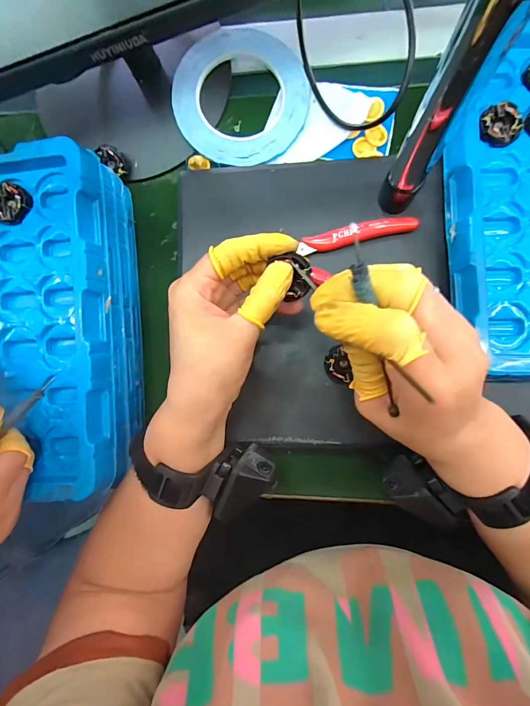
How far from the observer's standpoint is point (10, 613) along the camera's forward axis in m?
0.43

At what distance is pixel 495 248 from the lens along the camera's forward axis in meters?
0.27

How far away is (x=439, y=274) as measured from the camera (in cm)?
28.6

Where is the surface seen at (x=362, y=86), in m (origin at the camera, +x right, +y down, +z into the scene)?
(0.088, -0.240, 0.319)

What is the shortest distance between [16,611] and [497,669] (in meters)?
0.51

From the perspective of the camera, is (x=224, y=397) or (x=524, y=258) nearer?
(x=224, y=397)

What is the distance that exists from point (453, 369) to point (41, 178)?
1.069ft

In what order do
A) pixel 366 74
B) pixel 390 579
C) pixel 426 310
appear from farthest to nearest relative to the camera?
pixel 366 74 → pixel 390 579 → pixel 426 310

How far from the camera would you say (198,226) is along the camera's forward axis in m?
0.32

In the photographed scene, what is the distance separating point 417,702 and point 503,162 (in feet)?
1.19

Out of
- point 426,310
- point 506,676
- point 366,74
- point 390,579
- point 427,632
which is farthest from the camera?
point 366,74

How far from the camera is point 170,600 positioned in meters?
0.31

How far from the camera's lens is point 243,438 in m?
0.30

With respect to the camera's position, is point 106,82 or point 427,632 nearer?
point 427,632

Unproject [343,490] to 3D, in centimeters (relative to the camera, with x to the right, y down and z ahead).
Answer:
(6.7, 11.7, 30.2)

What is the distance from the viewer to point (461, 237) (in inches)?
10.49

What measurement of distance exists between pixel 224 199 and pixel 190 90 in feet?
0.35

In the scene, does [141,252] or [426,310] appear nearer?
[426,310]

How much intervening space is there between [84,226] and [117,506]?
21.7cm

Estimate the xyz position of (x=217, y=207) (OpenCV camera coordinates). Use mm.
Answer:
(-43, -133, 322)

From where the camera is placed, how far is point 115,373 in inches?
11.21

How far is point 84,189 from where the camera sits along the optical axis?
0.882ft

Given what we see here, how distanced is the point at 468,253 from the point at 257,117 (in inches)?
9.06
